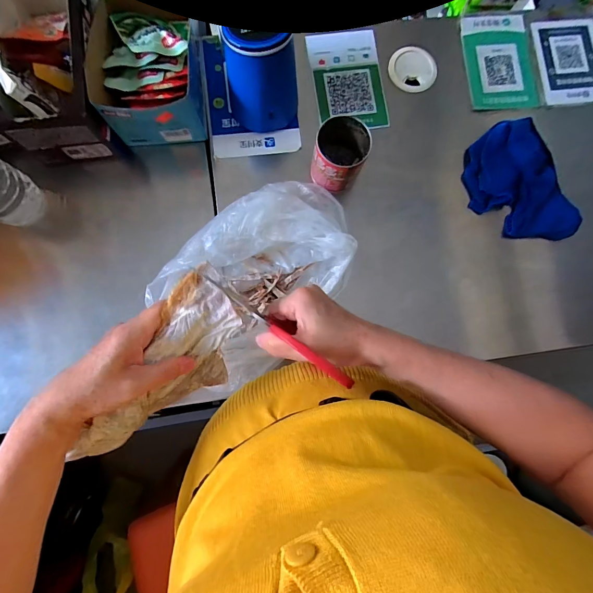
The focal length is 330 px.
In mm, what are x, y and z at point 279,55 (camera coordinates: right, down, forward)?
(-18, -261, 356)

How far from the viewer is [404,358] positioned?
0.286 metres

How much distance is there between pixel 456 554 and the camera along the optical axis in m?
0.121

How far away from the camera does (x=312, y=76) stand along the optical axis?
463 mm

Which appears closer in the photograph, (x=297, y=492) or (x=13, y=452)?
(x=297, y=492)

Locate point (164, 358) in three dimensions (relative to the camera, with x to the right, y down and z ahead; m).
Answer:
(-0.120, 0.056, 0.297)

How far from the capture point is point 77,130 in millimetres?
377

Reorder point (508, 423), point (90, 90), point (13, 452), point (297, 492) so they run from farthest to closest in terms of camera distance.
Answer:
point (90, 90), point (508, 423), point (13, 452), point (297, 492)

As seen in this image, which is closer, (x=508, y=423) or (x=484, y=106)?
(x=508, y=423)

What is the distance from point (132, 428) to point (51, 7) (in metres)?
0.541

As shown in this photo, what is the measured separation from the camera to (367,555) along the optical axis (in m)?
0.127

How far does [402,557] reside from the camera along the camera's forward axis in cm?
12.4

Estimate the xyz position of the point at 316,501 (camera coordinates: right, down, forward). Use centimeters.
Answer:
(1.1, 11.3, 18.2)

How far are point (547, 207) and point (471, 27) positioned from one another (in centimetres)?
29.1

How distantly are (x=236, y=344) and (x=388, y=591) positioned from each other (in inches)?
11.82

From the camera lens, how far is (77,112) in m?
0.352

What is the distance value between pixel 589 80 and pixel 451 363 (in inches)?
20.48

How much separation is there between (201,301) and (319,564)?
21.0 centimetres

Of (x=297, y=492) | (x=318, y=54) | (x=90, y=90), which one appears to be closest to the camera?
(x=297, y=492)

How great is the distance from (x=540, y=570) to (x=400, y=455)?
0.351 feet

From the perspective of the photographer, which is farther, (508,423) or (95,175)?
(95,175)

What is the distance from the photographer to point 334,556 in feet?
0.425

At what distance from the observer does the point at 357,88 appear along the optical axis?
465 millimetres
